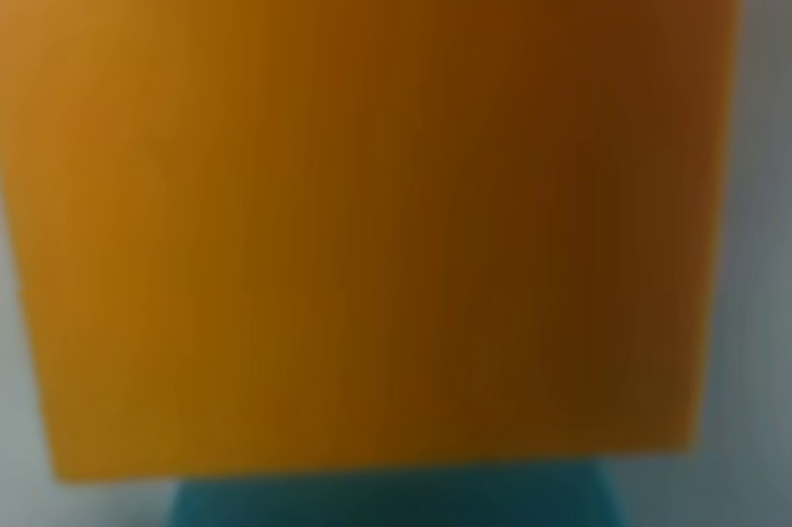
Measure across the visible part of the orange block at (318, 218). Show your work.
Physical size ≈ 5.6 cm
Edge pixels: (9, 218), (716, 218)
Size in pixels = 716 - 9 = 707 px
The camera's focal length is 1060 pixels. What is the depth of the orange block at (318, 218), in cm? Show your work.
Depth = focal length × physical size / size in pixels = 1060 × 5.6 / 707 = 8.4 cm
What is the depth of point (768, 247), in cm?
12.2
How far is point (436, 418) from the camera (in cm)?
9.1
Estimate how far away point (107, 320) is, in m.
0.09
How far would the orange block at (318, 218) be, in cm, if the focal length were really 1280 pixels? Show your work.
Depth = focal length × physical size / size in pixels = 1280 × 5.6 / 707 = 10.1 cm
